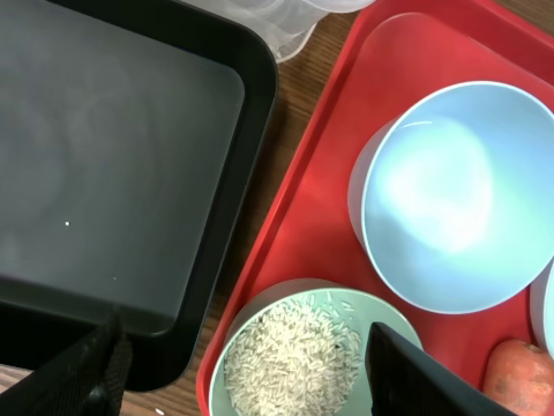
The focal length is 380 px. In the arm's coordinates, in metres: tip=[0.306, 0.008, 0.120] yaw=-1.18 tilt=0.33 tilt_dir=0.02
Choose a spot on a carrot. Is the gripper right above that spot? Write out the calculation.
Carrot: pixel (519, 385)
Spot straight below the gripper: (222, 248)
Gap right in the image ~ 0.189 m
Gap up in the image ~ -0.096 m
Image right, in the arm's axes = (cos(yaw), sin(yaw)) = (cos(-1.18), sin(-1.18)) = (0.381, -0.925)
Image up, in the arm's axes = (-sin(yaw), cos(yaw)) = (0.925, 0.381)
Move = gap right * image right + gap up * image up = 0.189 * (0.381, -0.925) + (-0.096) * (0.925, 0.381) = (-0.017, -0.211) m
Target = tip + move = (0.306, 0.008) + (-0.017, -0.211) = (0.289, -0.203) m
Length of the move = sqrt((-0.017)**2 + (-0.211)**2) = 0.212 m
Lined up (within 0.02 m)? 0.212 >= 0.02, so no
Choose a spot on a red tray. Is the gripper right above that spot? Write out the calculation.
Red tray: pixel (425, 45)
Spot straight below the gripper: (222, 248)
Gap right in the image ~ 0.123 m
Gap up in the image ~ 0.112 m
Image right, in the arm's axes = (cos(yaw), sin(yaw)) = (cos(-1.18), sin(-1.18)) = (0.381, -0.925)
Image up, in the arm's axes = (-sin(yaw), cos(yaw)) = (0.925, 0.381)
Move = gap right * image right + gap up * image up = 0.123 * (0.381, -0.925) + 0.112 * (0.925, 0.381) = (0.150, -0.071) m
Target = tip + move = (0.306, 0.008) + (0.150, -0.071) = (0.456, -0.063) m
Length of the move = sqrt(0.150**2 + (-0.071)**2) = 0.166 m
Lined up (within 0.02 m)? 0.166 >= 0.02, so no
